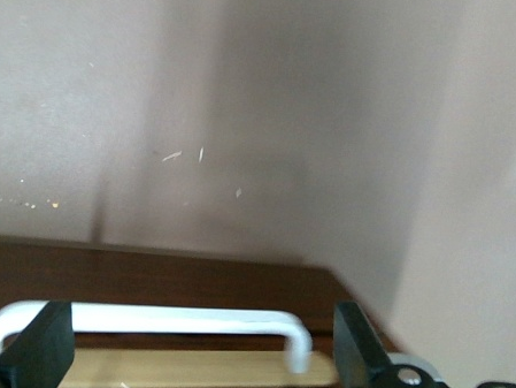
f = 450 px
Lining up the fingers on the white bar handle means moving them 2 inches to the left and 1 inch down.
Depth-wise, along the approach, the white bar handle lies in front of the fingers by 2 inches.
